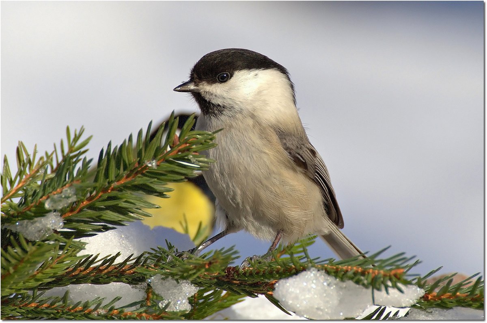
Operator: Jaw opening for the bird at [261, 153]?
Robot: 3.6 cm, roughly.
